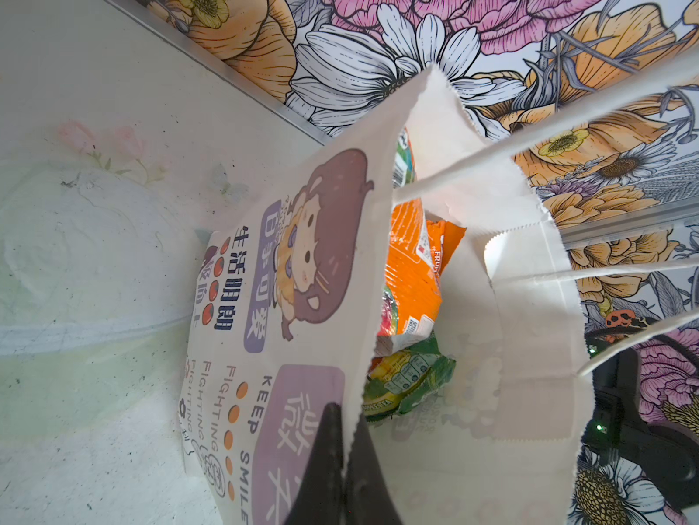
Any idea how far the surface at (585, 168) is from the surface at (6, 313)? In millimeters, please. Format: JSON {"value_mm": 765}
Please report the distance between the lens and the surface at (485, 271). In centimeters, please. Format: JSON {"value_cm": 23.4}
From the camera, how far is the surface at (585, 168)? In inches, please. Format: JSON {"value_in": 21.0}
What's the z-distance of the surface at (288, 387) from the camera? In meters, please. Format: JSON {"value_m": 0.124}
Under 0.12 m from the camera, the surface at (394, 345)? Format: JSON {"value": false}
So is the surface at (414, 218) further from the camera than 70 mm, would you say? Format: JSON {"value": true}
